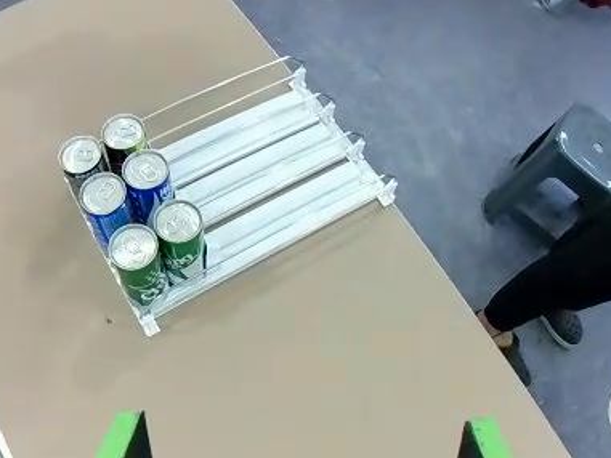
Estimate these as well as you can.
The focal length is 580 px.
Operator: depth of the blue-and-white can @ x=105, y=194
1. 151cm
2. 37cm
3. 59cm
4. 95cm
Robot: 3
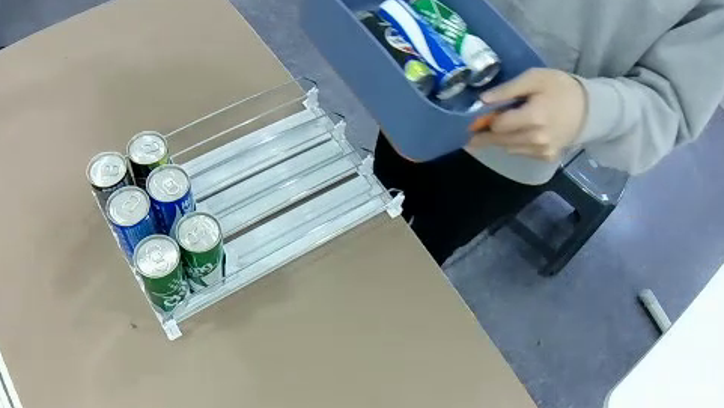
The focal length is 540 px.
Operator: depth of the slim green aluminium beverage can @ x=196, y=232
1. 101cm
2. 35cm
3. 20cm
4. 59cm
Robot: 4
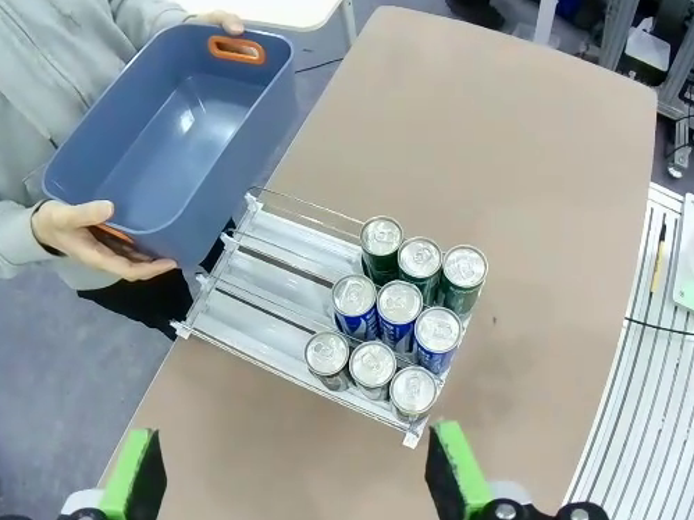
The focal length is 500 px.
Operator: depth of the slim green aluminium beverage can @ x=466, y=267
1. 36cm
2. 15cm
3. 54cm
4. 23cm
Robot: 3
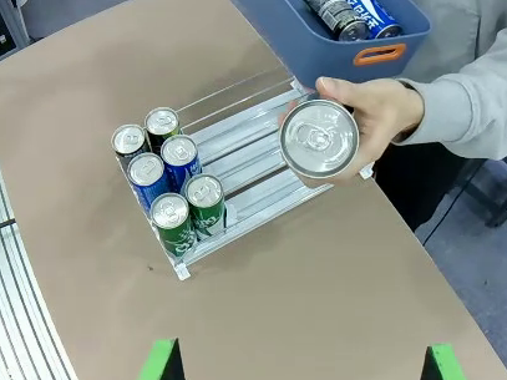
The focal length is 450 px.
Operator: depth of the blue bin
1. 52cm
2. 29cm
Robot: 1
